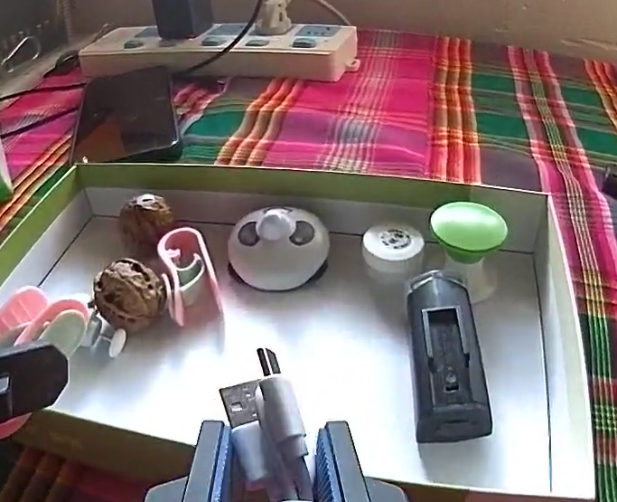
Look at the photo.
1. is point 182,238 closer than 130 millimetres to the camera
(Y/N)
N.
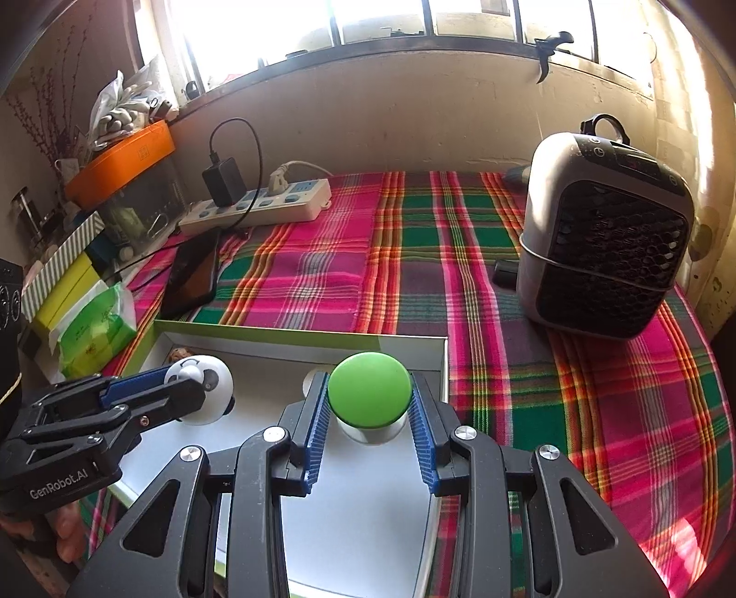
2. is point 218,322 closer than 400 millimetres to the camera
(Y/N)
Y.
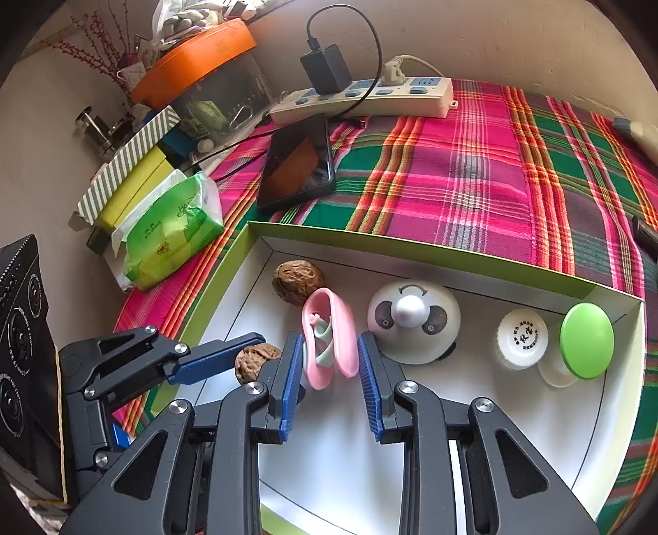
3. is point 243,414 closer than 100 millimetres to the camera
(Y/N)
Y.
